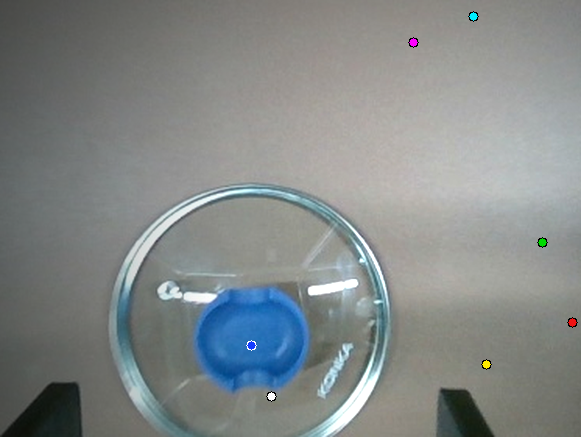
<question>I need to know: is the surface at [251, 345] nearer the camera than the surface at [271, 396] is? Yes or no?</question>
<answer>Yes.</answer>
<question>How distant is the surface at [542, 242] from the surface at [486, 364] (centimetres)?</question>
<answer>8.7 cm.</answer>
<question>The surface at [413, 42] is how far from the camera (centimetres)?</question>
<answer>38.3 cm.</answer>
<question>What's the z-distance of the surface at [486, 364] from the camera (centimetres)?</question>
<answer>39.0 cm.</answer>
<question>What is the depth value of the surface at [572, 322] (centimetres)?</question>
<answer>39.2 cm.</answer>
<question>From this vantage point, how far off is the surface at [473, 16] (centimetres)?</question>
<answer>38.4 cm.</answer>
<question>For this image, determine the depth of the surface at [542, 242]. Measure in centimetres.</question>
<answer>39.0 cm.</answer>
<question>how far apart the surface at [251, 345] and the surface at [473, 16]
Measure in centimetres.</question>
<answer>25.0 cm.</answer>
